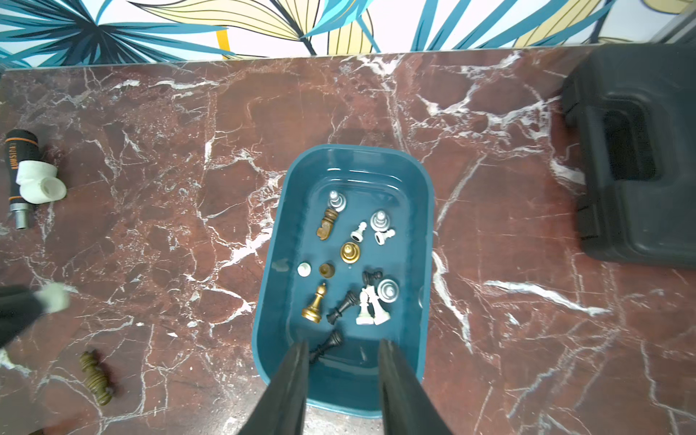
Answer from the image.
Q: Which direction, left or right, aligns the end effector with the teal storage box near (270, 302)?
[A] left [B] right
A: A
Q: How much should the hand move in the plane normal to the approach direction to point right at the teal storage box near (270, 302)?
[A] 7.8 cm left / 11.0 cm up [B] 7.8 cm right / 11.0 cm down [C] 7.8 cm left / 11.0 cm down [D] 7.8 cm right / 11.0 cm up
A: C
